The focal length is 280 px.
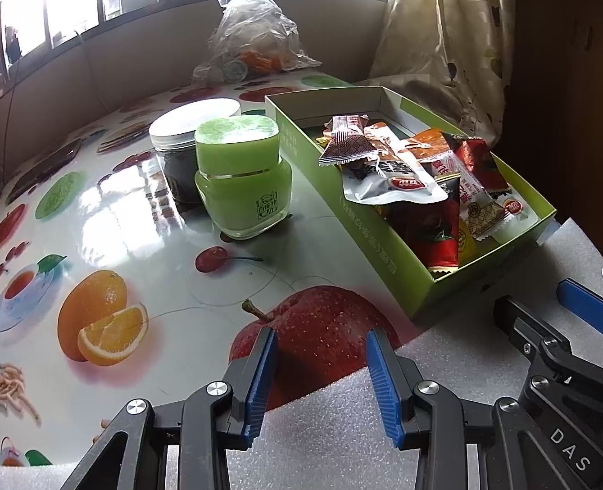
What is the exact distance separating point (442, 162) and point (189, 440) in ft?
0.625

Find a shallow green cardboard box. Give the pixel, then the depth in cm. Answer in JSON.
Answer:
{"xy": [366, 233], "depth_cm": 15.0}

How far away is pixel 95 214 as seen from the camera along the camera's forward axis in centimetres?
20.1

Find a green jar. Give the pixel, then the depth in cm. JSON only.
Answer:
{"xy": [243, 179], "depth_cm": 14.1}

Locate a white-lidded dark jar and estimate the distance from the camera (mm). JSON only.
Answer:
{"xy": [186, 142], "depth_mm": 159}

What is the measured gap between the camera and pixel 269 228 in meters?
0.177

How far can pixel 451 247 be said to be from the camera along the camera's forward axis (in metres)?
0.119

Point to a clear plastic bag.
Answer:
[254,30]

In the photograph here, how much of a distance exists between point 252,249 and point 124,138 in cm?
31.2

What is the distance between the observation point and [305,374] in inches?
4.58

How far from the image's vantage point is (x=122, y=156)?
0.273 m

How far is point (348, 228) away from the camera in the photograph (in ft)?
0.563

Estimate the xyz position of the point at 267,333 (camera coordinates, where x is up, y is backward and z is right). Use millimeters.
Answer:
(-37, -111, -14)

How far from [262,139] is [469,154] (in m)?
0.141

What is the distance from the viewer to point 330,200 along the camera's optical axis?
185 mm

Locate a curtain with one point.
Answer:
[448, 30]

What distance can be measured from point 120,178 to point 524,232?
34.3 cm

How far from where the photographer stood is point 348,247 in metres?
0.167

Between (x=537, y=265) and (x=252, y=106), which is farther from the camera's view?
(x=252, y=106)

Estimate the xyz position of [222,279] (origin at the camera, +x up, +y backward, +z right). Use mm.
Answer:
(-19, -152, -45)

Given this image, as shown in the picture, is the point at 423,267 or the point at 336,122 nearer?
the point at 423,267

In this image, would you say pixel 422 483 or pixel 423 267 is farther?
pixel 423 267
